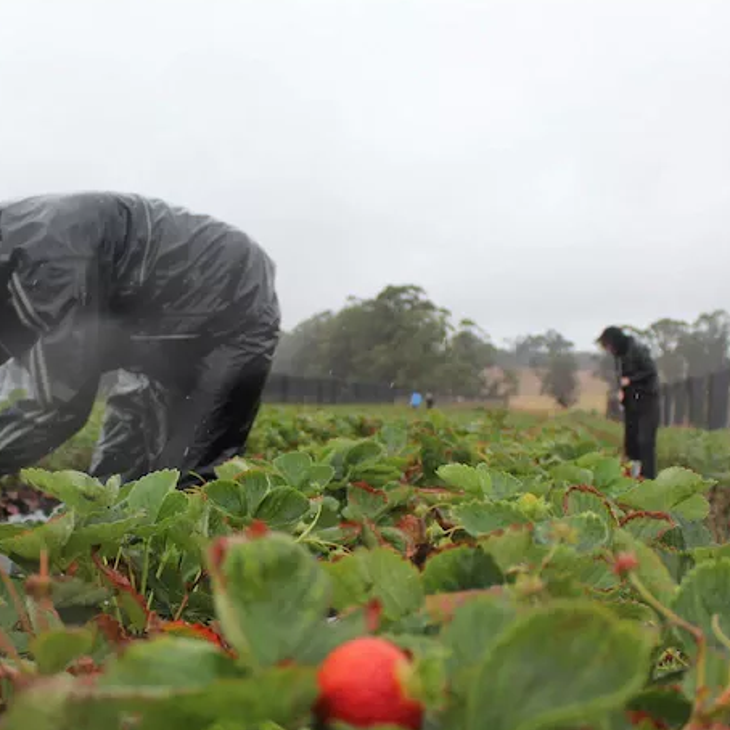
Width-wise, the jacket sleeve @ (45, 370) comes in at 0.6 feet.
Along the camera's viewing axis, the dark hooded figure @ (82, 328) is 8.4 feet out.
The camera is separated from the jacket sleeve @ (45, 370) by 8.2 feet.
